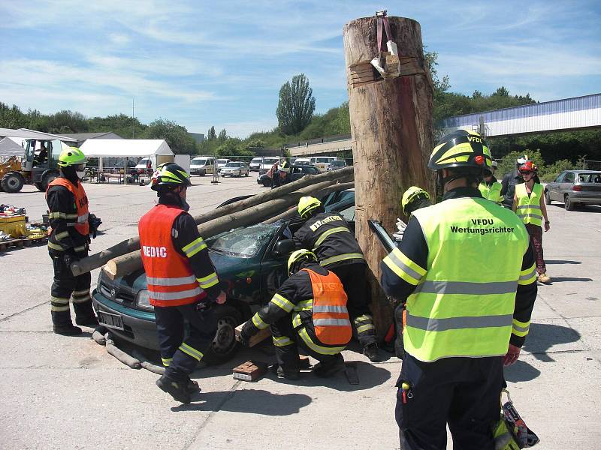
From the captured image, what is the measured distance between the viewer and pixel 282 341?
184 inches

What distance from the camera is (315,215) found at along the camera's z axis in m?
5.71

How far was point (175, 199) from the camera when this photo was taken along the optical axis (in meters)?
4.26

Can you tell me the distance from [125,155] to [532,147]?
35.1m

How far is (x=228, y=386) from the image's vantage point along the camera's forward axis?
14.9 ft

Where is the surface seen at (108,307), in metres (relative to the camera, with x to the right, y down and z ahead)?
(-1.98, 0.86, 5.14)

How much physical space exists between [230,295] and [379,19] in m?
3.16

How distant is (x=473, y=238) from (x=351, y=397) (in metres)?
2.41

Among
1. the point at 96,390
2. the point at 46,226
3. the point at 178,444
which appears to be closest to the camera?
the point at 178,444

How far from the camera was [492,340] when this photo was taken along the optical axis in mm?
2441

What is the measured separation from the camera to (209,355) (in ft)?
16.4

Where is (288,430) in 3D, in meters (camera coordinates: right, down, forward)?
(-0.09, 1.54, 3.73)

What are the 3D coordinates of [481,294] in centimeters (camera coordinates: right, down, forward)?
(87, 33, 240)

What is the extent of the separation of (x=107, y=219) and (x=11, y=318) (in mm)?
8847

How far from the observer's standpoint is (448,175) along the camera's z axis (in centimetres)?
256

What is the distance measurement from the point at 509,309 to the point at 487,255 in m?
0.34

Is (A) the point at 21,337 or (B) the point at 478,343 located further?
(A) the point at 21,337

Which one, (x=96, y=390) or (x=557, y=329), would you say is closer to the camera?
(x=96, y=390)

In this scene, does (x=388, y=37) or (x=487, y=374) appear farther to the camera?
(x=388, y=37)

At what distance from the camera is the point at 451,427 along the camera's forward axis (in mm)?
2568

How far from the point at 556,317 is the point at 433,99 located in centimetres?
312

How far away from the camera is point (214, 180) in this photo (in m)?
33.1

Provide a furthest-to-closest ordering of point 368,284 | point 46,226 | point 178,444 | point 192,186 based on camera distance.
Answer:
point 192,186 → point 46,226 → point 368,284 → point 178,444
